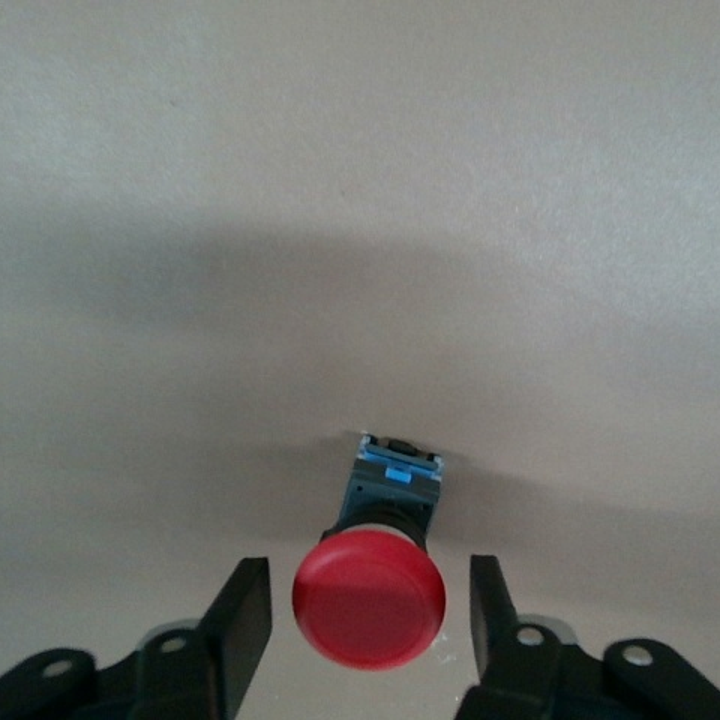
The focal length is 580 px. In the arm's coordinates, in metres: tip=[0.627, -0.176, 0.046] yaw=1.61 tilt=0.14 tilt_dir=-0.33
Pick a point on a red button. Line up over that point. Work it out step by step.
Red button: pixel (369, 602)
Spot straight below the gripper: (370, 586)
Gap right in the image ~ 0.002 m
Gap up in the image ~ 0.010 m (as if seen from straight overhead; perspective puts the point's pixel below the landing spot)
Image right, in the arm's axes = (cos(yaw), sin(yaw)) = (cos(1.61), sin(1.61)) = (-0.039, 0.999)
Image up, in the arm's axes = (-sin(yaw), cos(yaw)) = (-0.999, -0.039)
Move = gap right * image right + gap up * image up = 0.002 * (-0.039, 0.999) + 0.010 * (-0.999, -0.039) = (-0.010, 0.002) m
New position = tip + move = (0.627, -0.176) + (-0.010, 0.002) = (0.617, -0.174) m
Distance to move = sqrt((-0.010)**2 + 0.002**2) = 0.010 m
Already lined up (within 0.02 m)? 0.010 < 0.02, so yes
